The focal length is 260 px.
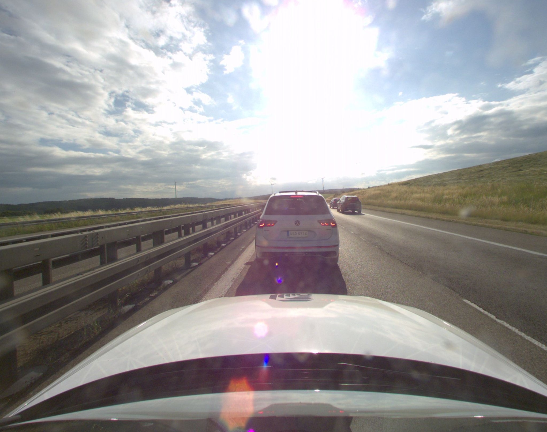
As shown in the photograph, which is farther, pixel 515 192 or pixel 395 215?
pixel 515 192

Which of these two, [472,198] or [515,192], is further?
[472,198]

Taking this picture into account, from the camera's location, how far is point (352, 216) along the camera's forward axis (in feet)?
63.4

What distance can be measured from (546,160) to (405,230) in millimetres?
56274

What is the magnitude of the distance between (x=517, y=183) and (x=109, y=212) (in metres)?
47.7

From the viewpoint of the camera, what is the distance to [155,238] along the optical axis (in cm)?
505

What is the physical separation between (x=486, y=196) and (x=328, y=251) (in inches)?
1021

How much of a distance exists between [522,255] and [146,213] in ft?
101

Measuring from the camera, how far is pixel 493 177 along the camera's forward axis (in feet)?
140

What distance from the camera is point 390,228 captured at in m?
11.8

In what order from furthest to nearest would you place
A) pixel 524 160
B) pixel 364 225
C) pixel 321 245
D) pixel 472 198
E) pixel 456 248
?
pixel 524 160, pixel 472 198, pixel 364 225, pixel 456 248, pixel 321 245

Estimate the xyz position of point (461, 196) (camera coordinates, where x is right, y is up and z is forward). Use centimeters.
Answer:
(2248, 229, 2969)

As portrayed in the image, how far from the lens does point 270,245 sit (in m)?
5.20

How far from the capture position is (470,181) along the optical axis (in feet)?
146

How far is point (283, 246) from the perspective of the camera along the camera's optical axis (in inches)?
202

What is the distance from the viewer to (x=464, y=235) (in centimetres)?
954

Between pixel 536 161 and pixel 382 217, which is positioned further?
pixel 536 161

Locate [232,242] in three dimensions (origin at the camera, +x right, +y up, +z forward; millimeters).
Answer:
(-1440, -914, 9543)

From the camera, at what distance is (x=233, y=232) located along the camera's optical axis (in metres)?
12.7

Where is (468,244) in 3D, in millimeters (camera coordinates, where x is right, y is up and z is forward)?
(5945, -851, 7692)

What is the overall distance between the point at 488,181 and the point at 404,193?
12.6 m

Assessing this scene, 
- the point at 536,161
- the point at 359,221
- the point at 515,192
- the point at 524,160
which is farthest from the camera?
the point at 524,160

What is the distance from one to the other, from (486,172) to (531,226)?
52654 mm
